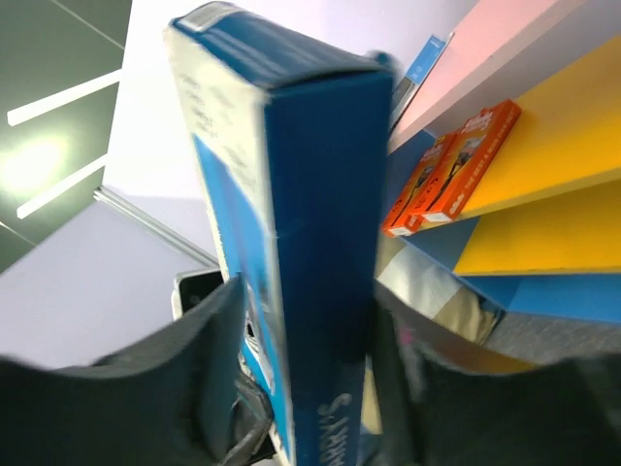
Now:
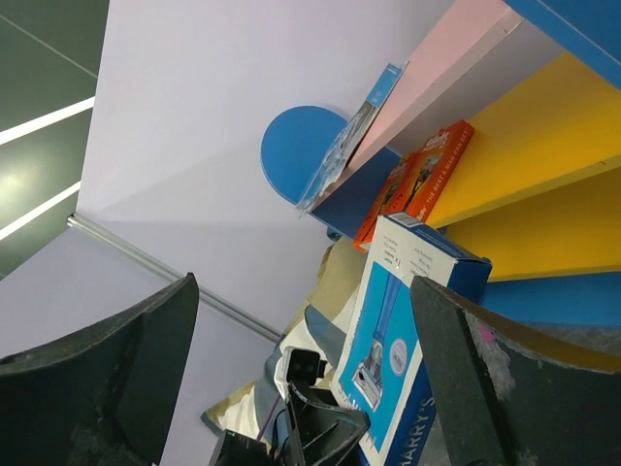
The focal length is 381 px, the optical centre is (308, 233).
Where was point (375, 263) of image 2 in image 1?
moved
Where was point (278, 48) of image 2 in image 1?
[311, 19]
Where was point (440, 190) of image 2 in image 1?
[480, 175]
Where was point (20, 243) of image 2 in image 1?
[51, 214]
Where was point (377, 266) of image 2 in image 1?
moved
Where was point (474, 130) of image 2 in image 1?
[522, 111]
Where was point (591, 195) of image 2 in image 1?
out of view
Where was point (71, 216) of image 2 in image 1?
[97, 190]
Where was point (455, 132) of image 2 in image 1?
[500, 113]
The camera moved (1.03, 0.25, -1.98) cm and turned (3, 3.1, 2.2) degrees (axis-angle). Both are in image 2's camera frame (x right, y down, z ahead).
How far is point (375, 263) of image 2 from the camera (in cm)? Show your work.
Match in image 1: it moved, so can't triangulate
Estimated depth ~ 34.5 cm
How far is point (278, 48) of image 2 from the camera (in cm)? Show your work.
Match in image 1: (311, 19)
Lens distortion: small
Corrected for the turn = (311, 19) rotated by (-3, -3.1, -2.2) degrees = (283, 45)
Parallax in x = 283 - 278 = 5 px, too small to triangulate
Estimated depth ~ 69.4 cm
